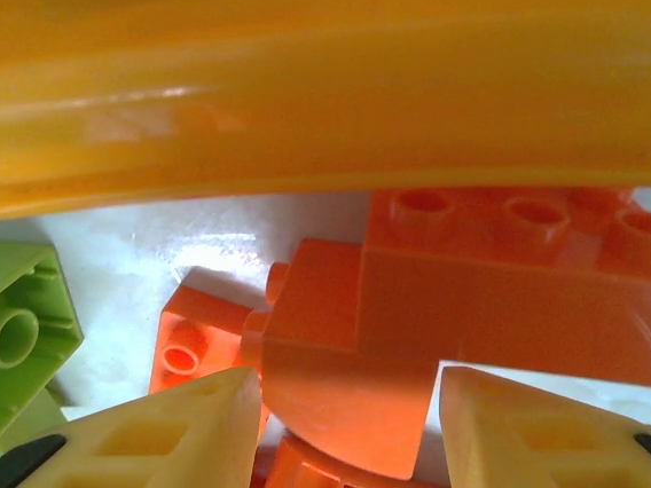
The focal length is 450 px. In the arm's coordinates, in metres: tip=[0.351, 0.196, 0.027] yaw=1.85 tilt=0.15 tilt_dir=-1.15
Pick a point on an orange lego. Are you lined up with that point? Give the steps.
Orange lego: pixel (337, 398)
Spot straight below the gripper: (350, 388)
Gap right in the picture ≈ 0.000 m
Gap up in the picture ≈ 0.011 m (as if seen from straight overhead; perspective puts the point's pixel below the landing spot)
Picture right, in the arm's axes = (cos(yaw), sin(yaw)) = (cos(1.85), sin(1.85)) = (-0.276, 0.961)
Picture up, in the arm's axes = (-sin(yaw), cos(yaw)) = (-0.961, -0.276)
Move = gap right · picture right + gap up · picture up = 0.000 · (-0.276, 0.961) + 0.011 · (-0.961, -0.276) = (-0.011, -0.003) m
Target = tip + move = (0.351, 0.196) + (-0.011, -0.003) = (0.340, 0.193) m
Distance to move = √((-0.011)² + (-0.003)²) = 0.011 m
Lined up (within 0.02 m)? 0.011 < 0.02, so yes
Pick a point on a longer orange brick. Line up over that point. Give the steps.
Longer orange brick: pixel (531, 283)
Spot straight below the gripper: (350, 388)
Gap right in the picture ≈ 0.028 m
Gap up in the picture ≈ 0.038 m
Picture right, in the arm's axes = (cos(yaw), sin(yaw)) = (cos(1.85), sin(1.85)) = (-0.276, 0.961)
Picture up, in the arm's axes = (-sin(yaw), cos(yaw)) = (-0.961, -0.276)
Move = gap right · picture right + gap up · picture up = 0.028 · (-0.276, 0.961) + 0.038 · (-0.961, -0.276) = (-0.044, 0.016) m
Target = tip + move = (0.351, 0.196) + (-0.044, 0.016) = (0.307, 0.212) m
Distance to move = √((-0.044)² + 0.016²) = 0.047 m
Lined up to begin with (within 0.02 m)? 0.047 ≥ 0.02, so no
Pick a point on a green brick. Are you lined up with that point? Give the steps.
Green brick: pixel (15, 333)
Spot straight below the gripper: (350, 388)
Gap right in the picture ≈ -0.079 m
Gap up in the picture ≈ 0.003 m
Picture right, in the arm's axes = (cos(yaw), sin(yaw)) = (cos(1.85), sin(1.85)) = (-0.276, 0.961)
Picture up, in the arm's axes = (-sin(yaw), cos(yaw)) = (-0.961, -0.276)
Move = gap right · picture right + gap up · picture up = -0.079 · (-0.276, 0.961) + 0.003 · (-0.961, -0.276) = (0.019, -0.077) m
Target = tip + move = (0.351, 0.196) + (0.019, -0.077) = (0.370, 0.119) m
Distance to move = √(0.019² + (-0.077)²) = 0.079 m
Lined up (within 0.02 m)? 0.079 ≥ 0.02, so no
